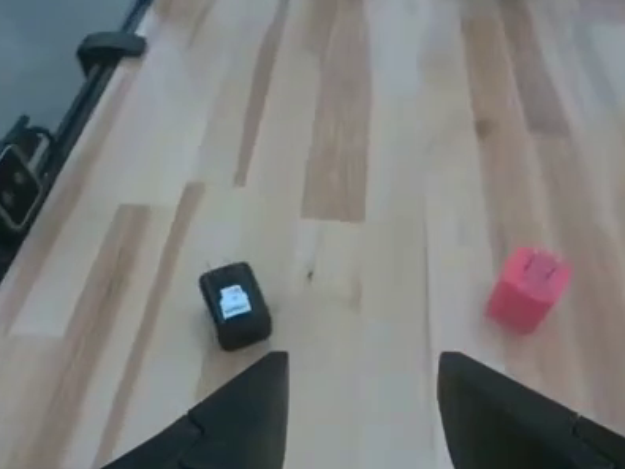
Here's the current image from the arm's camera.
Q: Which image direction, right or left, takes a centred tool toward the pink cube at <534, 278>? Answer in JSON.
A: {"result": "right"}
Q: If this photo were flipped vertically, would the small black charger block at <228, 285> appear on the left or right side of the gripper? Answer in JSON.
A: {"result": "left"}
Q: If the arm picks up objects in order from the right of the image to the left, which does it grab first, the pink cube at <534, 278> or the small black charger block at <228, 285>? Answer in JSON.
A: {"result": "the pink cube"}
